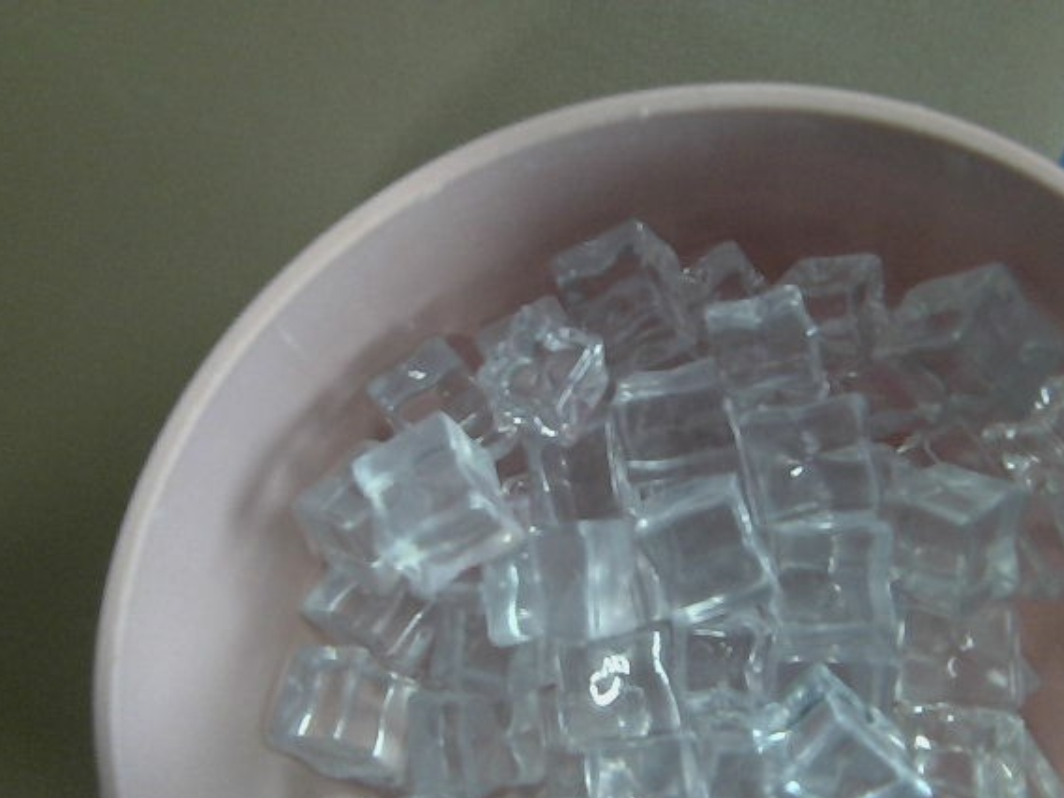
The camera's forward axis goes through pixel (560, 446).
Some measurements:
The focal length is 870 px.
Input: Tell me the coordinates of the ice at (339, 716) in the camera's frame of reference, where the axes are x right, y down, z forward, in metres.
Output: (-0.047, 0.058, 0.185)
